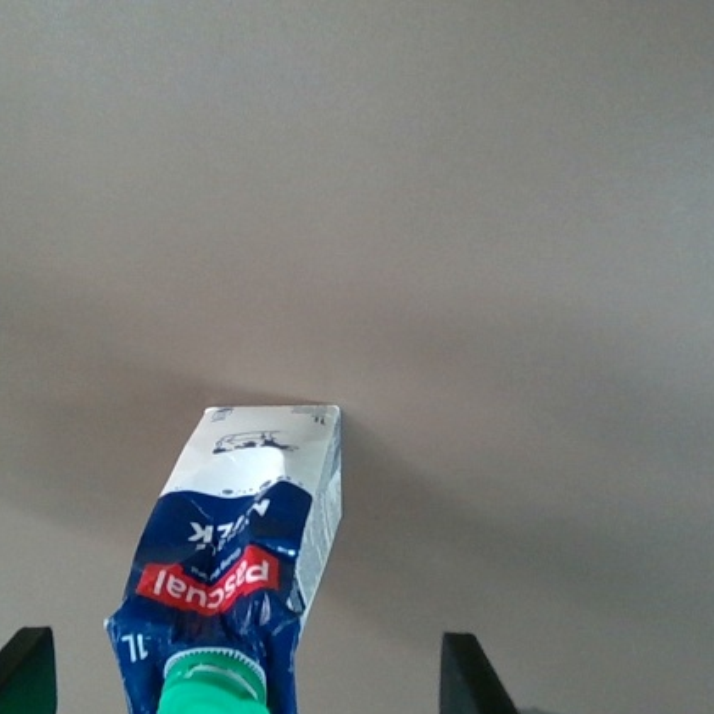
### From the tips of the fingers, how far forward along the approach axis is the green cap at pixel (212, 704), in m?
About 0.017 metres.

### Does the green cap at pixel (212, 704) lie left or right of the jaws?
Easy: left.

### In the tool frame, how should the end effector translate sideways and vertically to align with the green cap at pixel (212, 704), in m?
The gripper should go 0.013 metres left and 0.025 metres down.

